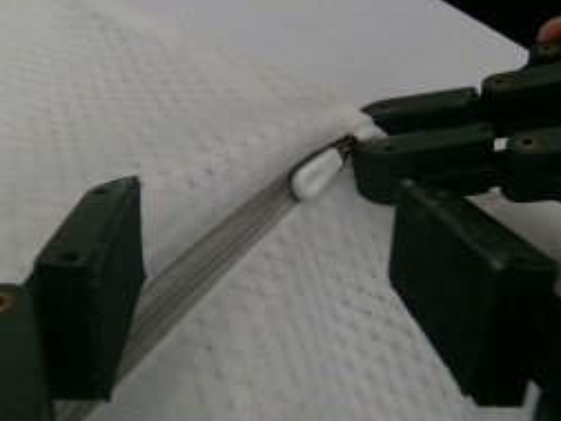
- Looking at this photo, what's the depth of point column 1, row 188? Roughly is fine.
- 6 inches
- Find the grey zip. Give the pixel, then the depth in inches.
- column 203, row 263, 6 inches
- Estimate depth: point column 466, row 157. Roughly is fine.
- 7 inches
